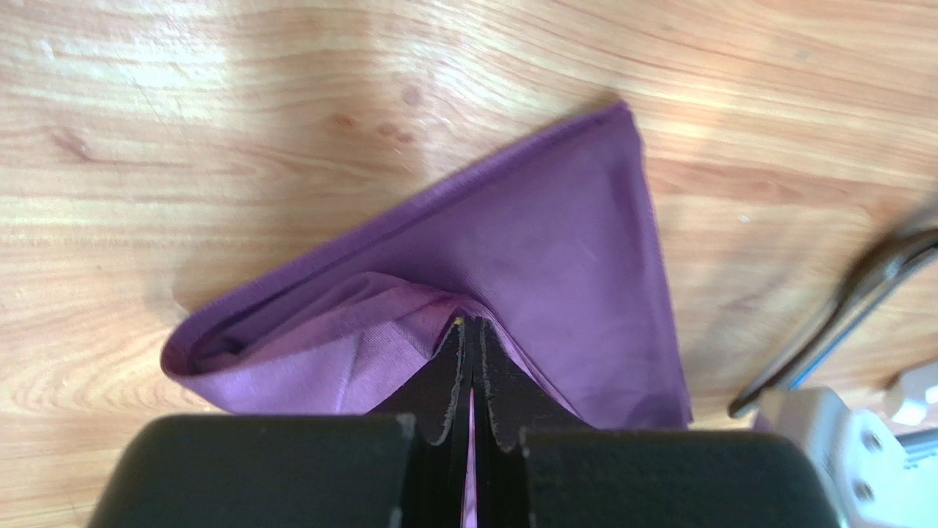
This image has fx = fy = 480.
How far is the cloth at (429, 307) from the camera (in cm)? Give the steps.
Actual size ≈ 18.1 cm
Edge pixels: (162, 358), (661, 263)
Size in the image = √((661 − 162)² + (358 − 263)²) = 508 px
Distance = focal length × actual size ÷ size in the image = 480 × 18.1 ÷ 508 = 17.1 cm
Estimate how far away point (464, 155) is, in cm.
13.8
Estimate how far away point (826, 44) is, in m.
0.149
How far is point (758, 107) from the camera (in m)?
0.157
